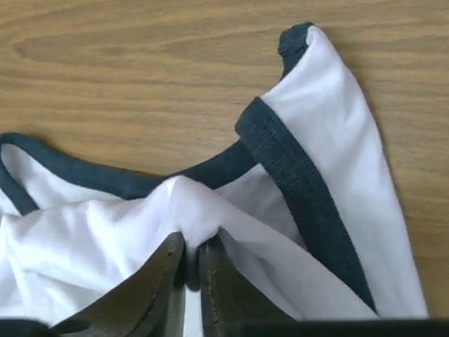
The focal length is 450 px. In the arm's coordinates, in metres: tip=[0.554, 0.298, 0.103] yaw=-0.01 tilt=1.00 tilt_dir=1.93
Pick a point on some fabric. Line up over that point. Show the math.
Fabric: at (299, 202)
Where the gripper would land: (261, 228)
Offset right in the picture ≈ 0.021 m
Offset up in the picture ≈ 0.011 m
Picture right, in the arm's axes = (cos(yaw), sin(yaw)) = (cos(-0.01), sin(-0.01)) = (1.000, -0.010)
Picture up, in the arm's axes = (-sin(yaw), cos(yaw)) = (0.010, 1.000)
Move = offset right · picture right + offset up · picture up = 0.021 · (1.000, -0.010) + 0.011 · (0.010, 1.000) = (0.021, 0.011) m
Goal = tip + move = (0.554, 0.298) + (0.021, 0.011) = (0.575, 0.309) m
Distance to move = √(0.021² + 0.011²) = 0.024 m
Lined up before moving (within 0.02 m)? 0.024 ≥ 0.02, so no
